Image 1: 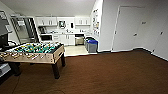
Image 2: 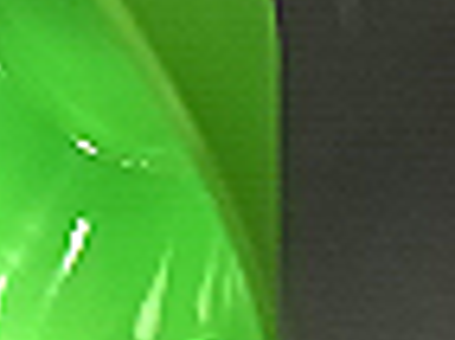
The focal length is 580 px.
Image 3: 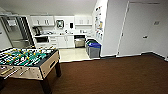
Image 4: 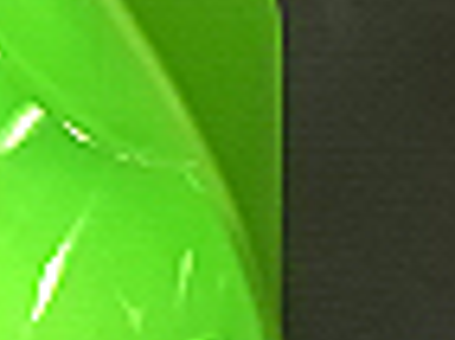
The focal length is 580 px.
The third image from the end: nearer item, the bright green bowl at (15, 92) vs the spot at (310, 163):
the bright green bowl at (15, 92)
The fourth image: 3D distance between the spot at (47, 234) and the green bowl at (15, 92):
51mm
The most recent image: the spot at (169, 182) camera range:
173mm
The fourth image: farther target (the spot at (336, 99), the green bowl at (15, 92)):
the spot at (336, 99)
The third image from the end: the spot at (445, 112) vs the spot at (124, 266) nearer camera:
the spot at (124, 266)
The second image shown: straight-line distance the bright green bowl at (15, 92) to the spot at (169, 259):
79mm
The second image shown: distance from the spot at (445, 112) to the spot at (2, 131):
302mm
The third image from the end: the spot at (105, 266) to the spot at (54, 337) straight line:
27mm
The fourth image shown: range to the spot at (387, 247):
400mm
